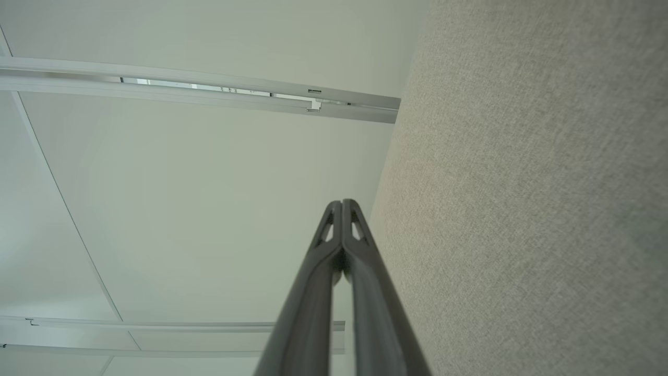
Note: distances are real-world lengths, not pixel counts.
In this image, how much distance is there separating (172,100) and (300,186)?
397 mm

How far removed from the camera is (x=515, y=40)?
0.527ft

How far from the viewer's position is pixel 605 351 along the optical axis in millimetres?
102

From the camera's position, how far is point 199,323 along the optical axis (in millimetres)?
1023

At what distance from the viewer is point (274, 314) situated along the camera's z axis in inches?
41.90

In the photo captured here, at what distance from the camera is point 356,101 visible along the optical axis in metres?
0.688

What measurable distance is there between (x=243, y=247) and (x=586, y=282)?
88.6 cm

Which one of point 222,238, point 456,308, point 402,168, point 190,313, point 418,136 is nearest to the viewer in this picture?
point 456,308

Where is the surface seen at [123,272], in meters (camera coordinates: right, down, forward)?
(-0.730, 0.294, 0.858)

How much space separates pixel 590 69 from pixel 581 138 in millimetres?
32

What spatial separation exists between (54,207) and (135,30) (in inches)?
22.52

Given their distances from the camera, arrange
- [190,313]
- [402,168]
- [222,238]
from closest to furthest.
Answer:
[402,168] → [222,238] → [190,313]

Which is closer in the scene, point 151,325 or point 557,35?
point 557,35

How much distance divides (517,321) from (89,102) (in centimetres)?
87.9

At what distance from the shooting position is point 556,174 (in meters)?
0.130

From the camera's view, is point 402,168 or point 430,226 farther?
point 402,168

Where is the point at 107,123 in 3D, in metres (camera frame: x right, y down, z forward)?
(-0.572, -0.159, 0.622)

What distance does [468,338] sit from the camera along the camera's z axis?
0.185m

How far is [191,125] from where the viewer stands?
25.74 inches

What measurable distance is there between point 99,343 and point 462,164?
1.539m

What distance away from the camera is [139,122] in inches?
24.93

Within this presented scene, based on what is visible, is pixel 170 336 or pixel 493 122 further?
pixel 170 336

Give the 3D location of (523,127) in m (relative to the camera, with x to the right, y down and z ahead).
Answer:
(0.112, -0.036, 0.151)
